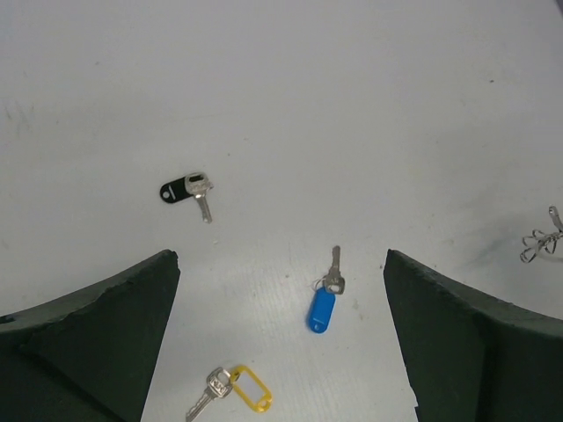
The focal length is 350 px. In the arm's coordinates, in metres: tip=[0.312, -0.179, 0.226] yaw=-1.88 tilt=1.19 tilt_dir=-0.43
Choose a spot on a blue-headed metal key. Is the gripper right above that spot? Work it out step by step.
Blue-headed metal key: at (332, 281)
Going straight down, the gripper lands at: (225, 291)
Gap right in the picture ~ 0.113 m
Gap up in the picture ~ 0.013 m
Picture right, in the arm's axes = (cos(yaw), sin(yaw)) = (cos(-1.88), sin(-1.88)) = (-0.304, -0.953)
Picture up, in the arm's axes = (-sin(yaw), cos(yaw)) = (0.953, -0.304)
Move = gap right * picture right + gap up * picture up = 0.113 * (-0.304, -0.953) + 0.013 * (0.953, -0.304) = (-0.022, -0.112) m
Goal = tip + move = (0.312, -0.179) + (-0.022, -0.112) = (0.290, -0.291) m
Length of the move = sqrt((-0.022)**2 + (-0.112)**2) = 0.114 m
Lined up (within 0.02 m)? 0.114 >= 0.02, so no
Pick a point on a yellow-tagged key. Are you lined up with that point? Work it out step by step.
Yellow-tagged key: at (249, 387)
Going straight down, the gripper lands at: (225, 291)
Gap right in the picture ~ 0.026 m
Gap up in the picture ~ -0.088 m
Picture right, in the arm's axes = (cos(yaw), sin(yaw)) = (cos(-1.88), sin(-1.88)) = (-0.304, -0.953)
Picture up, in the arm's axes = (-sin(yaw), cos(yaw)) = (0.953, -0.304)
Move = gap right * picture right + gap up * picture up = 0.026 * (-0.304, -0.953) + (-0.088) * (0.953, -0.304) = (-0.092, 0.002) m
Goal = tip + move = (0.312, -0.179) + (-0.092, 0.002) = (0.220, -0.177) m
Length of the move = sqrt((-0.092)**2 + 0.002**2) = 0.092 m
Lined up (within 0.02 m)? 0.092 >= 0.02, so no
